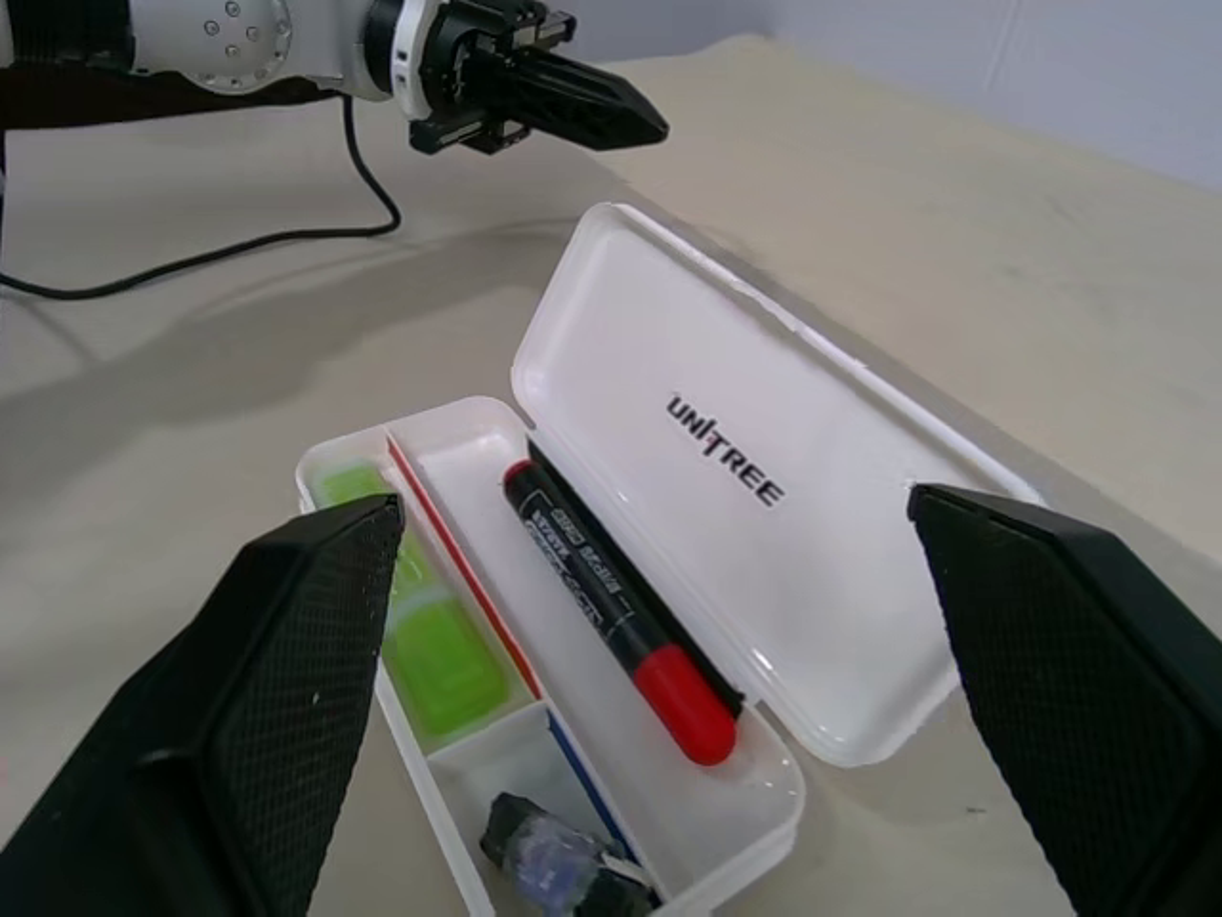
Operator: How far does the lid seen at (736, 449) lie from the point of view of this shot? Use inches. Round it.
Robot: approximately 9 inches
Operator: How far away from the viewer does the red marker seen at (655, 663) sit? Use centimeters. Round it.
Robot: approximately 21 centimeters
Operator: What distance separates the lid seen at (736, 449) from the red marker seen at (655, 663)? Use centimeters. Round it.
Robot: approximately 6 centimeters
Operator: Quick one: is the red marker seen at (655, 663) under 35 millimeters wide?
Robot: yes
